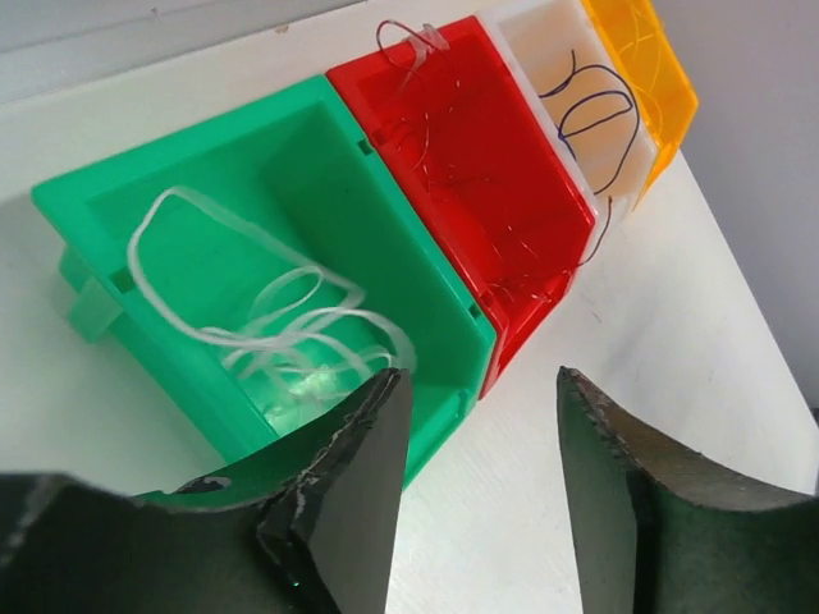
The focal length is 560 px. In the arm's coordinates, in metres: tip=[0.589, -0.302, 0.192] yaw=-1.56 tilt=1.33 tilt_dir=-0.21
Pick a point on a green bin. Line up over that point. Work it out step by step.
Green bin: pixel (279, 159)
Spot straight below the gripper: (261, 439)
Offset right in the picture ≈ -0.023 m (as if seen from straight overhead; perspective puts the point's pixel right of the landing spot)
Offset up in the picture ≈ 0.129 m
Picture right, in the arm's axes = (cos(yaw), sin(yaw)) = (cos(-1.56), sin(-1.56)) = (0.011, -1.000)
Picture up, in the arm's axes = (-sin(yaw), cos(yaw)) = (1.000, 0.011)
Move = offset right × picture right + offset up × picture up = -0.023 × (0.011, -1.000) + 0.129 × (1.000, 0.011) = (0.129, 0.024) m
New position = tip + move = (0.589, -0.302) + (0.129, 0.024) = (0.718, -0.278) m
Length of the move = √(0.129² + 0.024²) = 0.131 m
Lined up already (within 0.02 m)? 0.131 ≥ 0.02, so no
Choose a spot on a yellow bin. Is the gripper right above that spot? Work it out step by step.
Yellow bin: pixel (667, 99)
Spot straight below the gripper: (261, 439)
Offset right in the picture ≈ 0.289 m
Offset up in the picture ≈ 0.326 m
Picture right, in the arm's axes = (cos(yaw), sin(yaw)) = (cos(-1.56), sin(-1.56)) = (0.011, -1.000)
Picture up, in the arm's axes = (-sin(yaw), cos(yaw)) = (1.000, 0.011)
Move = offset right × picture right + offset up × picture up = 0.289 × (0.011, -1.000) + 0.326 × (1.000, 0.011) = (0.329, -0.285) m
New position = tip + move = (0.589, -0.302) + (0.329, -0.285) = (0.918, -0.587) m
Length of the move = √(0.329² + (-0.285)²) = 0.435 m
Lined up (within 0.02 m)? 0.435 ≥ 0.02, so no
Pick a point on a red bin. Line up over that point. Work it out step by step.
Red bin: pixel (442, 111)
Spot straight below the gripper: (261, 439)
Offset right in the picture ≈ 0.069 m
Offset up in the picture ≈ 0.209 m
Picture right, in the arm's axes = (cos(yaw), sin(yaw)) = (cos(-1.56), sin(-1.56)) = (0.011, -1.000)
Picture up, in the arm's axes = (-sin(yaw), cos(yaw)) = (1.000, 0.011)
Move = offset right × picture right + offset up × picture up = 0.069 × (0.011, -1.000) + 0.209 × (1.000, 0.011) = (0.210, -0.067) m
New position = tip + move = (0.589, -0.302) + (0.210, -0.067) = (0.799, -0.369) m
Length of the move = √(0.210² + (-0.067)²) = 0.220 m
Lined up already (within 0.02 m)? 0.220 ≥ 0.02, so no
